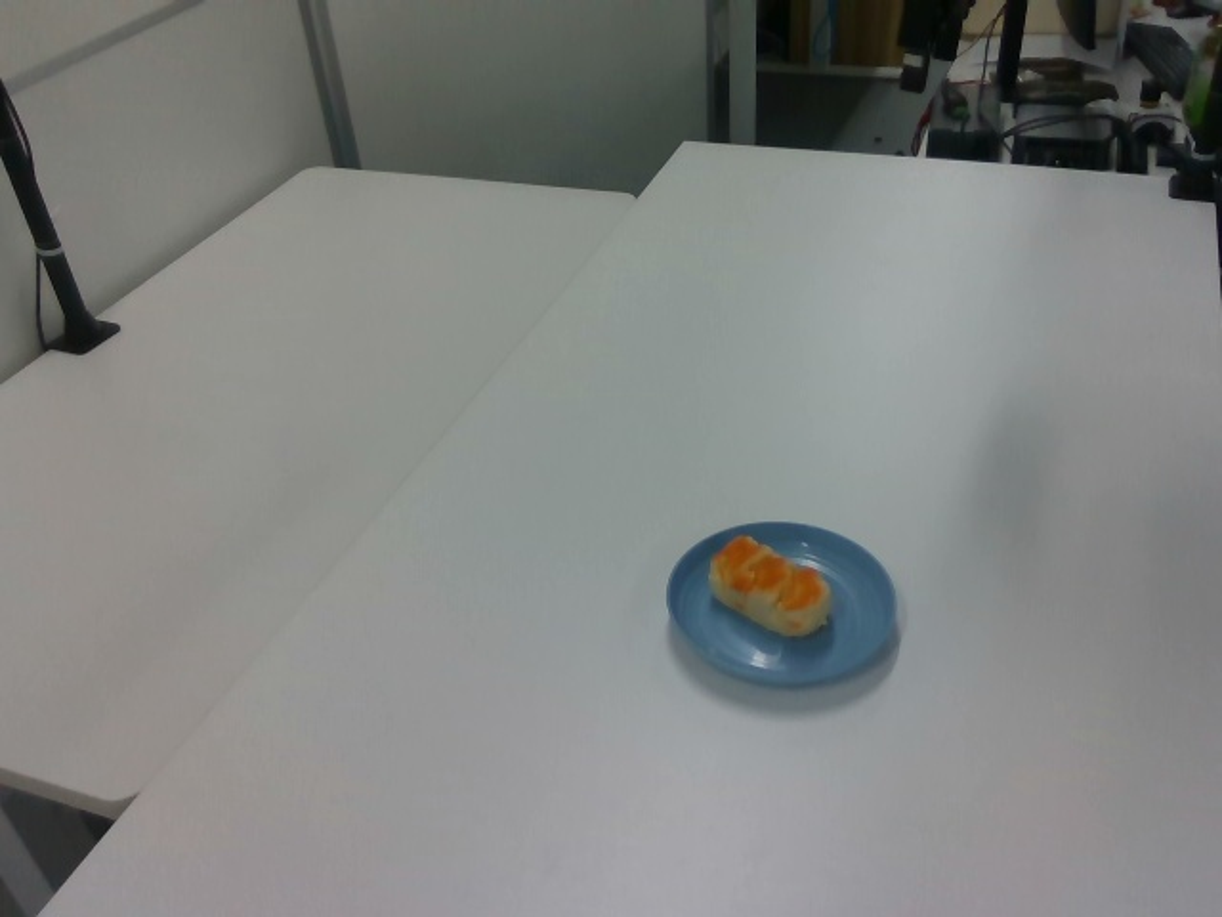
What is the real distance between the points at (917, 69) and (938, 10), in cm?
5.3
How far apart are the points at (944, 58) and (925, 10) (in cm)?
13.9
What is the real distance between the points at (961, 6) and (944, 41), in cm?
4.1
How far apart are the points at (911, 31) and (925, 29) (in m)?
0.031
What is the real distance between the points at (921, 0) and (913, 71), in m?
0.067
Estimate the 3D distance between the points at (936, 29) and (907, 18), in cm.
3.7
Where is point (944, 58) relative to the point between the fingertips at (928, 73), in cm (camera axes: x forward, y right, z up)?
2.8, 2.2, 2.4
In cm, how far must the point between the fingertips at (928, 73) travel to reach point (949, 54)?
4.4
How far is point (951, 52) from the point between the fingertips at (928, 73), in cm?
4.4
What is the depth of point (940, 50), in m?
1.120
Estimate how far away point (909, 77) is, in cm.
105.0
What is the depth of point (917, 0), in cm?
99.5
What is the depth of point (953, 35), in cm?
110.6
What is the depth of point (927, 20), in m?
0.997
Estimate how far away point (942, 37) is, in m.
1.112
